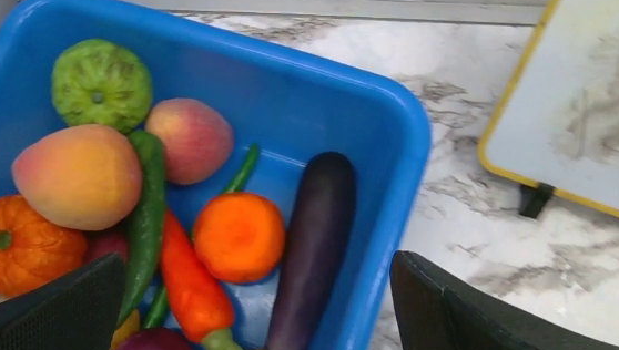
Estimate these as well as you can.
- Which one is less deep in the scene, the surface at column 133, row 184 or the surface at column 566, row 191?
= surface at column 133, row 184
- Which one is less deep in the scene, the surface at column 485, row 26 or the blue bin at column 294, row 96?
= blue bin at column 294, row 96
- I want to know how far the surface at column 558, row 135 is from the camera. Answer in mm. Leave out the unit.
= 382
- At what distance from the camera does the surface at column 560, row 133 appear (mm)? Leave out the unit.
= 382
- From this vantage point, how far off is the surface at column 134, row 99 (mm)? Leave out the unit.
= 351
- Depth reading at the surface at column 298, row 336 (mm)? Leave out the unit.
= 349
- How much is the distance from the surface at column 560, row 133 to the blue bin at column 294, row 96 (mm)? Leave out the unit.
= 208
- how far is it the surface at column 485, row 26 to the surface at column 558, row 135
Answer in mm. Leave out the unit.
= 149
